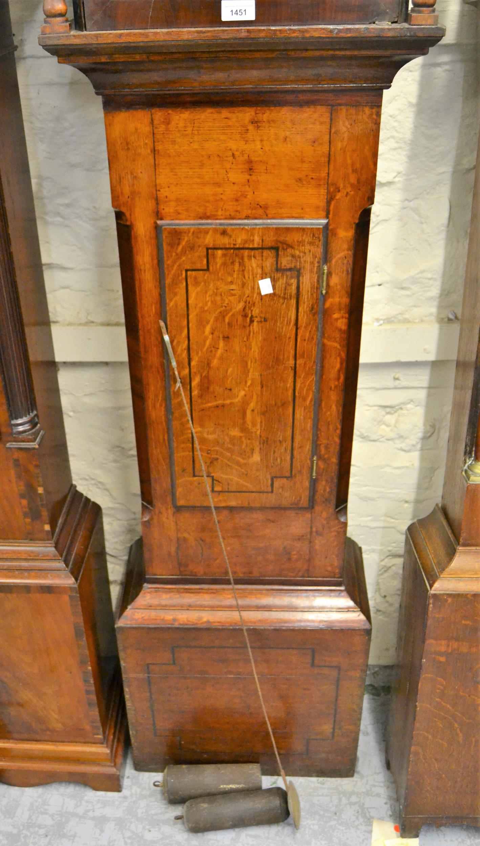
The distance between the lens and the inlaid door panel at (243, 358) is 190.1 cm.
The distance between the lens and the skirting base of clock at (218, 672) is 219.0 cm.
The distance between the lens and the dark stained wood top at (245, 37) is 162.7 cm.
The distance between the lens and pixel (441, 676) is 203.2 cm.
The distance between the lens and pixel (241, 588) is 213.2 cm.
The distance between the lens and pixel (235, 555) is 209.9 cm.
